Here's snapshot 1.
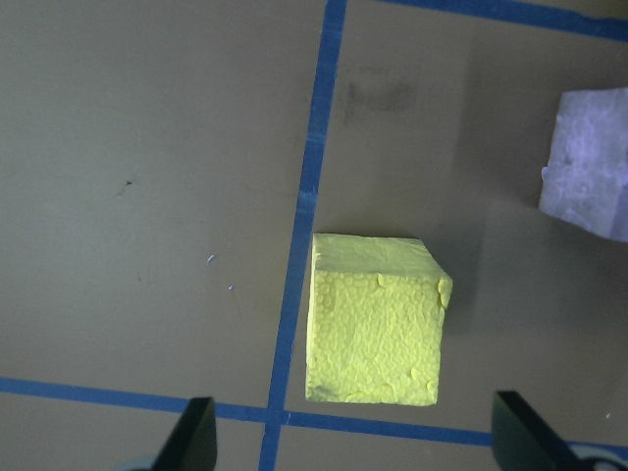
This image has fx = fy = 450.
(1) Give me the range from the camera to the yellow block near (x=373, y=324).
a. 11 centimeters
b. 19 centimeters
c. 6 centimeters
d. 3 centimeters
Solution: b
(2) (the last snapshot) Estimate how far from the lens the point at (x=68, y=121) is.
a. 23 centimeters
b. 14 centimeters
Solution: a
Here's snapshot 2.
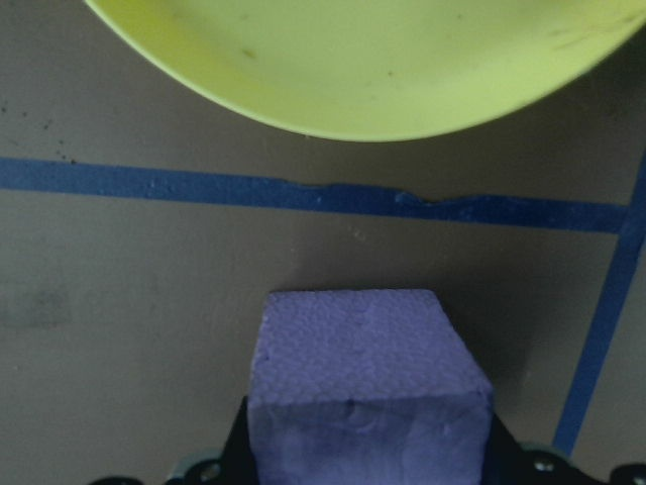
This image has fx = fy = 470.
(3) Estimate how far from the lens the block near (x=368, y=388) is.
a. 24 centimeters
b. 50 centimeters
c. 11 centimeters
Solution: c
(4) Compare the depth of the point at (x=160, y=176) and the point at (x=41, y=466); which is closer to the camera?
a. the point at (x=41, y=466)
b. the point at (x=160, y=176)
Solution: b
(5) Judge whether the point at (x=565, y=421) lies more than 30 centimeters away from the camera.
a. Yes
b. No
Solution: b
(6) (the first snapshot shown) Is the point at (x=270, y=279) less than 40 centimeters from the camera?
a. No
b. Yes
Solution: b
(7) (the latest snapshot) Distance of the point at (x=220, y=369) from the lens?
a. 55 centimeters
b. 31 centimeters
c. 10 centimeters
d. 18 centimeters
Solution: d
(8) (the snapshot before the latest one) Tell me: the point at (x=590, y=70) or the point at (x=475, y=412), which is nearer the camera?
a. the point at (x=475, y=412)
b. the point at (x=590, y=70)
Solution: b
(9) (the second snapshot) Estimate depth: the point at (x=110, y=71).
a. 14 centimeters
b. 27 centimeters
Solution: a
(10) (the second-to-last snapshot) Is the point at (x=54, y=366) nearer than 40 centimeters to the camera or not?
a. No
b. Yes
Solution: b
